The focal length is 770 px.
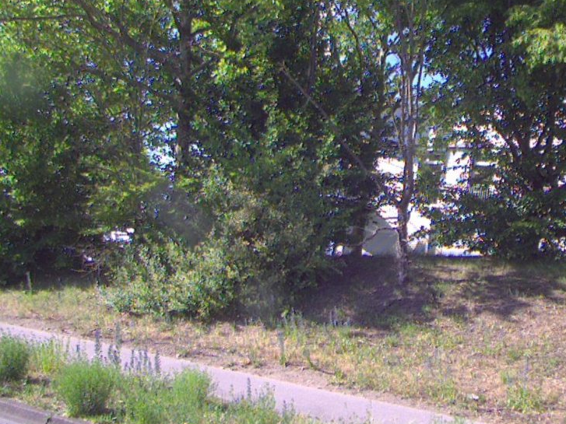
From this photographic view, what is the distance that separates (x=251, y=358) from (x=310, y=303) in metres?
2.83

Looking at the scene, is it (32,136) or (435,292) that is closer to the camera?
(435,292)

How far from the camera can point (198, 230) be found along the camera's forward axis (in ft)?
47.4

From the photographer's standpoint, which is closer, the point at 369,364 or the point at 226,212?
the point at 369,364

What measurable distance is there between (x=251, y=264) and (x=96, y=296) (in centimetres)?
392

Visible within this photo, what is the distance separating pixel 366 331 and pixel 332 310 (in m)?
1.14

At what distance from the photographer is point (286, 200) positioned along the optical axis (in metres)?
16.0

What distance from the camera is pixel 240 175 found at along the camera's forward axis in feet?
49.5

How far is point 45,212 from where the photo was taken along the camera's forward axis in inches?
700

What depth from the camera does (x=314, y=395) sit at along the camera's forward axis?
32.3 feet

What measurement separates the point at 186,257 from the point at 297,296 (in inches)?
89.2

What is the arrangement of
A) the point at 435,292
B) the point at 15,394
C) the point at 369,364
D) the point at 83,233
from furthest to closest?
the point at 83,233, the point at 435,292, the point at 369,364, the point at 15,394

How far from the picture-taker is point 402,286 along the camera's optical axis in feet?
46.4

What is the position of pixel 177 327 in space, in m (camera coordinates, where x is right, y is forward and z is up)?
(-1.89, 13.83, -2.00)

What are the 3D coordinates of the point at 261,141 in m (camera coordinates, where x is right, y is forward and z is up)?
(-0.43, 17.22, 1.46)

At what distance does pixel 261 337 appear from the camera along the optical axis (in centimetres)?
1293

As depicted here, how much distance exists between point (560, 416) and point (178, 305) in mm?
7031

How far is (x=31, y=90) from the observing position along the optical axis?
17637mm

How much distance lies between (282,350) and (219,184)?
4.10 meters

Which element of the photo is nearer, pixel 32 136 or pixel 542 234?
pixel 542 234

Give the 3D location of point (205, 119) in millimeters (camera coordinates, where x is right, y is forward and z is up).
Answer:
(-1620, 17017, 1877)

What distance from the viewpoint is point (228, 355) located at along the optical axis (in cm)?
1187

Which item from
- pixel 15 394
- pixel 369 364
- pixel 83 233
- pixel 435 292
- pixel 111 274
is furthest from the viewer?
pixel 111 274
